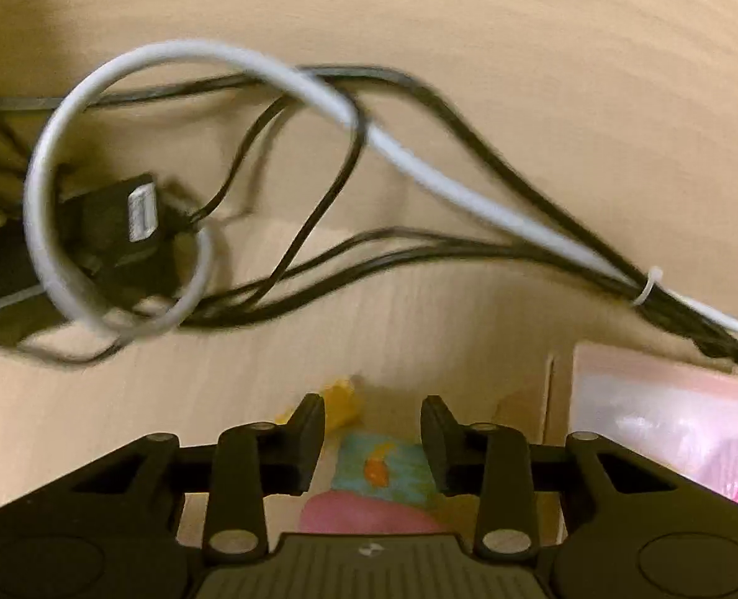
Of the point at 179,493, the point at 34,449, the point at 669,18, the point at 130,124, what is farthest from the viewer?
the point at 130,124

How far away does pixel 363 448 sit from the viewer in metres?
0.167

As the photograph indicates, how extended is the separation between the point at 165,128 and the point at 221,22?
0.218 ft

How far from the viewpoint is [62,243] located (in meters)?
0.171

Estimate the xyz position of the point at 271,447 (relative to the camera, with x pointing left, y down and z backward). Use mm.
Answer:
(22, 33, -99)

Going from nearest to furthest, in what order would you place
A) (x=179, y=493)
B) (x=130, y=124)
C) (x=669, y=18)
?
(x=179, y=493), (x=669, y=18), (x=130, y=124)

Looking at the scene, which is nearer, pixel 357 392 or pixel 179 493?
pixel 179 493

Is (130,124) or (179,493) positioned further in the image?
(130,124)

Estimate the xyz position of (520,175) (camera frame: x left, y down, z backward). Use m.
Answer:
(-0.059, -0.048, -0.170)

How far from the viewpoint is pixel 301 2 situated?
5.02 inches

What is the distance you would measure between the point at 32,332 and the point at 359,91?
7.21 inches

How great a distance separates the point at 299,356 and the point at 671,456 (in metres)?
0.158

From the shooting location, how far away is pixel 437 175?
0.159 meters

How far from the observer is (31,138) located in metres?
0.197

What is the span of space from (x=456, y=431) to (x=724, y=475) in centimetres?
13.0

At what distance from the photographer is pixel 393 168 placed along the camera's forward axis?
18.7 cm

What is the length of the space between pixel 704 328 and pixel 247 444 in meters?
0.215

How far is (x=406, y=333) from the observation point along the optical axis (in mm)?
201

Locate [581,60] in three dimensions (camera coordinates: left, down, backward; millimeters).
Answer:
(-69, -77, -125)

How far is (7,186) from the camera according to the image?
200 mm

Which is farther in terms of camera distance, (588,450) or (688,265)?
(688,265)

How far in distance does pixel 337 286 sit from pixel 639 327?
15.5 centimetres

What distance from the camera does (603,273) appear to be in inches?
7.28
